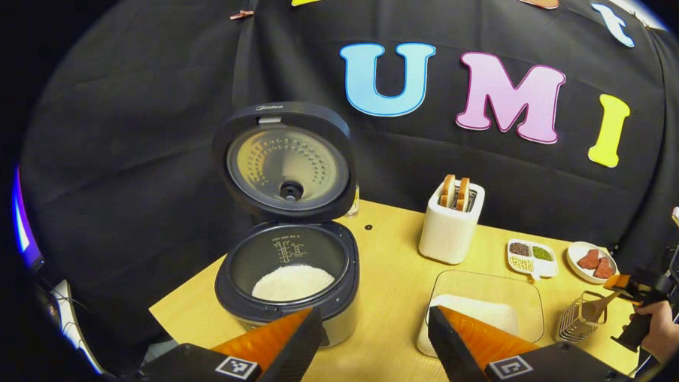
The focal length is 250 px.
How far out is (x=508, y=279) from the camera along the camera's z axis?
43.3 centimetres

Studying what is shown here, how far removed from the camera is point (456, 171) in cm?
73.1

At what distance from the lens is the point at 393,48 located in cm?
68.5

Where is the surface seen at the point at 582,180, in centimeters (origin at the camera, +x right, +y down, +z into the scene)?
(80.6, -5.9, 49.3)

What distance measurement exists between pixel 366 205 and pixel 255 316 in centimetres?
64.5

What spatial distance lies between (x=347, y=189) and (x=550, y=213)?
0.74 metres

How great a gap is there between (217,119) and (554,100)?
1296 millimetres

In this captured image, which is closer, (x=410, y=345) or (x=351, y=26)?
(x=410, y=345)

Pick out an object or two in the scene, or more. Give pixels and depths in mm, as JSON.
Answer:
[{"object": "wooden table", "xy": [377, 377], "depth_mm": 271}]

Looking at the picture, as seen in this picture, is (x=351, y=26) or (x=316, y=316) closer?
(x=316, y=316)

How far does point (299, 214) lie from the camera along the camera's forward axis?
45.3 cm

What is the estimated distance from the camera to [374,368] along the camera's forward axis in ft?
0.95

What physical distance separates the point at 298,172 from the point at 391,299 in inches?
13.44

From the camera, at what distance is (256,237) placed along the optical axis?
1.427ft

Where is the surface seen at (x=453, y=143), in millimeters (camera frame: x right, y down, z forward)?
(368, -183, 708)

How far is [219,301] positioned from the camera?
0.960 feet

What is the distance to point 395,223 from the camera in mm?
730

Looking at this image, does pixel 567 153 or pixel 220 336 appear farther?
pixel 567 153
